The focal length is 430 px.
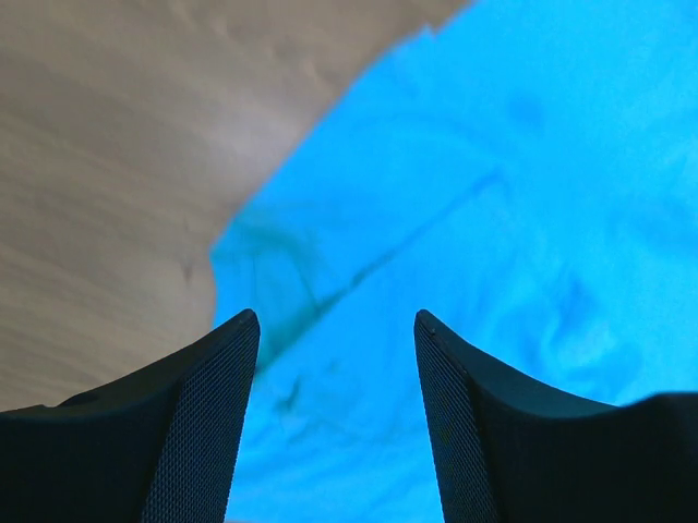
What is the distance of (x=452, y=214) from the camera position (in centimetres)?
24.4

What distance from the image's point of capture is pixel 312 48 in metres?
0.224

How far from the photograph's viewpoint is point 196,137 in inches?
8.91

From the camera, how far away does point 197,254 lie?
23.6cm

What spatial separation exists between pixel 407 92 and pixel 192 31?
0.381 ft

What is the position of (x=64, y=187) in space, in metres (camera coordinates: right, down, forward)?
(-0.153, -0.042, 0.225)

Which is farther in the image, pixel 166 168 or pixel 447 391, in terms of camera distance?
pixel 166 168

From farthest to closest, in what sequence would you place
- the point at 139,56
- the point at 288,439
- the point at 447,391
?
the point at 288,439 > the point at 139,56 > the point at 447,391

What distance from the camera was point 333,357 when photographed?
25.2cm

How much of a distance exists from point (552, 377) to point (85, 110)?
0.307 meters

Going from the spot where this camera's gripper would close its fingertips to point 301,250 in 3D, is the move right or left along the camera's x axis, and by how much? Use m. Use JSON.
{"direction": "left", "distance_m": 0.022}

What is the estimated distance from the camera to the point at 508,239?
24.9 centimetres

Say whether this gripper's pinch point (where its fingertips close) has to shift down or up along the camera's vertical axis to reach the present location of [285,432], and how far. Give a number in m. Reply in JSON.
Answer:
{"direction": "down", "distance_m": 0.081}

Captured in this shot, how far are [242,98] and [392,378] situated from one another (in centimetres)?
18.0

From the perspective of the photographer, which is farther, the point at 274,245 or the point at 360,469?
the point at 360,469

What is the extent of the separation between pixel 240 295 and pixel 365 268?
0.073 metres

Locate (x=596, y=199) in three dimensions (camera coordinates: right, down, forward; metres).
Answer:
(0.144, -0.039, 0.250)

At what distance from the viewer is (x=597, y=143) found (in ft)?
0.804

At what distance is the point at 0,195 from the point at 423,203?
0.226m

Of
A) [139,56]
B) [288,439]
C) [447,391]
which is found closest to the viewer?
[447,391]

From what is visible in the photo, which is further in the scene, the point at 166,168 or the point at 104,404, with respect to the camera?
the point at 166,168

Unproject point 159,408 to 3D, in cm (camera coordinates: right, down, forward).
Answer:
(-3.3, 2.5, 7.4)

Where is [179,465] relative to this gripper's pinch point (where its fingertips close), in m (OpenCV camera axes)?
(-0.027, 0.020, -0.068)

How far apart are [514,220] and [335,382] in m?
0.142

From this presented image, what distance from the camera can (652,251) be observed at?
0.259 meters

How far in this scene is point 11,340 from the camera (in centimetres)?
23.5

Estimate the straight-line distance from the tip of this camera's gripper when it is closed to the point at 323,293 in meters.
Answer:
0.097
